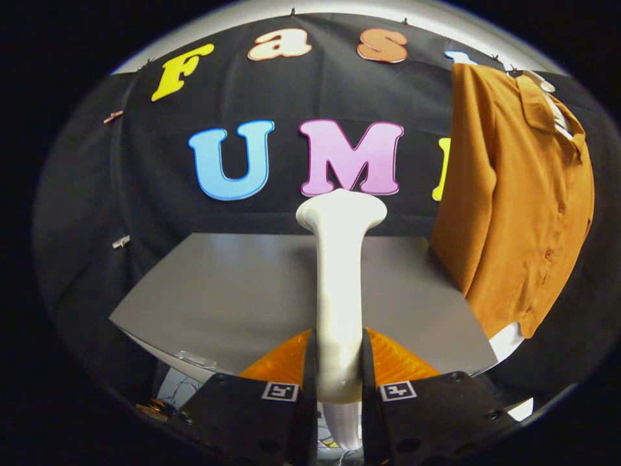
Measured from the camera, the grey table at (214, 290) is 273 millimetres away.
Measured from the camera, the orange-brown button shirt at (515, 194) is 175 millimetres away.
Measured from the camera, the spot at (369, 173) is 706 millimetres away.
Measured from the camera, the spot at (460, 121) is 182 millimetres away.
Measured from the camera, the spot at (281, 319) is 225 millimetres away.
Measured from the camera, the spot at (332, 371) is 100 millimetres away.
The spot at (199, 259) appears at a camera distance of 355 millimetres.
